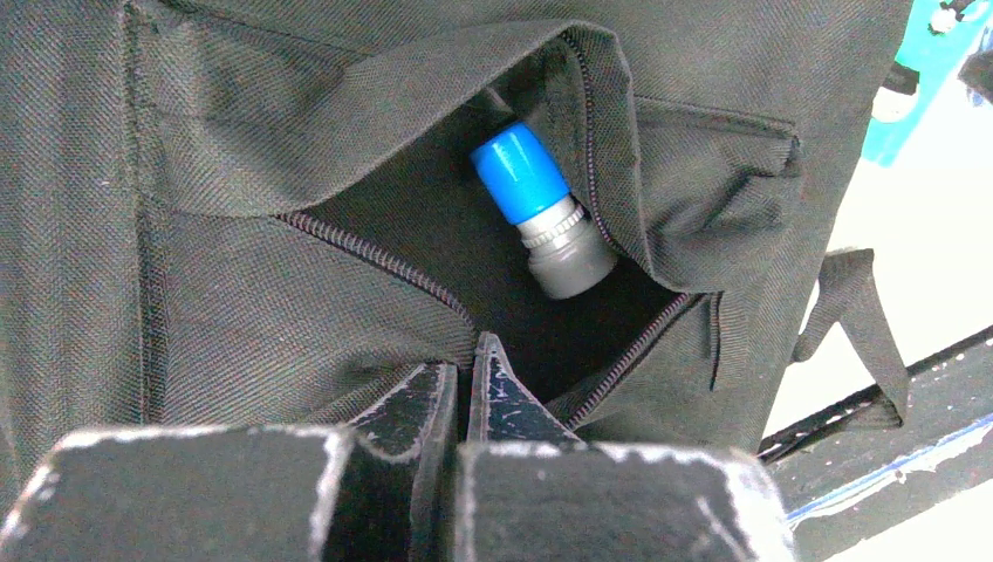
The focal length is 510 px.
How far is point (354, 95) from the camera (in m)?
0.15
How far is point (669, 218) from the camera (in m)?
0.18
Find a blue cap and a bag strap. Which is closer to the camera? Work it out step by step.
Blue cap: at (515, 164), depth ~ 17.6 cm
Bag strap: at (849, 305), depth ~ 26.9 cm
Compare the depths: 17.6 < 26.9
Answer: blue cap
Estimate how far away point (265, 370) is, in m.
0.14
